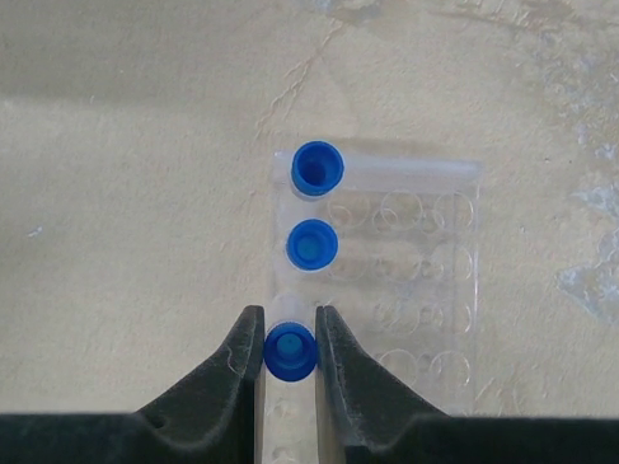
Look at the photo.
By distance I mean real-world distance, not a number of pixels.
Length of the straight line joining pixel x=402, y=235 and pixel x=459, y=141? about 4.8 cm
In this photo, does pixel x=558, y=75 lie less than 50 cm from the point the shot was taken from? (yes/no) yes
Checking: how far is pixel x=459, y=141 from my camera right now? about 23.8 cm
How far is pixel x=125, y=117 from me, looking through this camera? about 22.9 cm
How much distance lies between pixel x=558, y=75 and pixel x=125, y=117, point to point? about 18.7 cm
